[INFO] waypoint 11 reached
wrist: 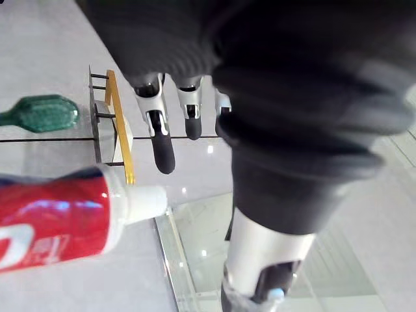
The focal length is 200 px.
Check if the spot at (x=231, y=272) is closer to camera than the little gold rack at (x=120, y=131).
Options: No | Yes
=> Yes
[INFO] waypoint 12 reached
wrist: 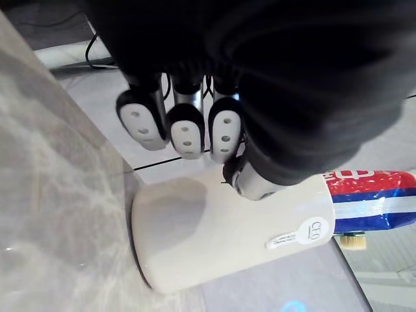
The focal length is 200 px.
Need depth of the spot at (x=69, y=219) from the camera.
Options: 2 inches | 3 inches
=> 3 inches
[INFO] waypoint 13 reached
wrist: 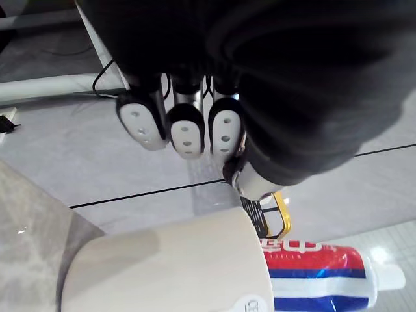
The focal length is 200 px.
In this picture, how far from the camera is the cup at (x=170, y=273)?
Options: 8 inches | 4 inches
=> 4 inches
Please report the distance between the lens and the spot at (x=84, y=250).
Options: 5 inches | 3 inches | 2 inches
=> 5 inches
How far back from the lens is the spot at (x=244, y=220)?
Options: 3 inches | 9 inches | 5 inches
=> 5 inches
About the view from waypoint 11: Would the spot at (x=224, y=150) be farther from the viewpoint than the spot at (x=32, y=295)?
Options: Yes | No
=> Yes
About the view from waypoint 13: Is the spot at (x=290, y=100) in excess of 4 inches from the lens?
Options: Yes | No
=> No
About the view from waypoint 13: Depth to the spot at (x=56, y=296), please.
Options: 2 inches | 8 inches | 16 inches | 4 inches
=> 4 inches
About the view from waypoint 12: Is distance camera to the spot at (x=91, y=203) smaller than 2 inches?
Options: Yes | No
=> No
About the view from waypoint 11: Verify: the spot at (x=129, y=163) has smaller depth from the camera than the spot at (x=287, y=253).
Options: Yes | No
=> No
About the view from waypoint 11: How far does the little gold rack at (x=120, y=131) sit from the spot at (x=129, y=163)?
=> 3 inches
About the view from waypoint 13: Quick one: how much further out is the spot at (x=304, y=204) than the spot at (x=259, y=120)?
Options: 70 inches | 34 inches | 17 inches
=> 17 inches
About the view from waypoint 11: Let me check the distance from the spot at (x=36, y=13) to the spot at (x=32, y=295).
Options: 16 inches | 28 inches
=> 28 inches
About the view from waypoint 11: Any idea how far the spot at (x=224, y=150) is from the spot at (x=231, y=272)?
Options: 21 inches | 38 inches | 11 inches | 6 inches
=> 21 inches
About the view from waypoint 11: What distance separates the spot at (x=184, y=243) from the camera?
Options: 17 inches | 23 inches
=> 17 inches
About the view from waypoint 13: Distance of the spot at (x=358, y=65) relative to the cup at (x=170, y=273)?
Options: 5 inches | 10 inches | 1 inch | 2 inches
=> 5 inches
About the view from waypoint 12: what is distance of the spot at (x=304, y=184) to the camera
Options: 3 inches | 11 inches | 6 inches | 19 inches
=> 6 inches
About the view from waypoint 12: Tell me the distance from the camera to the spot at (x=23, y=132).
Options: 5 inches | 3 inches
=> 3 inches
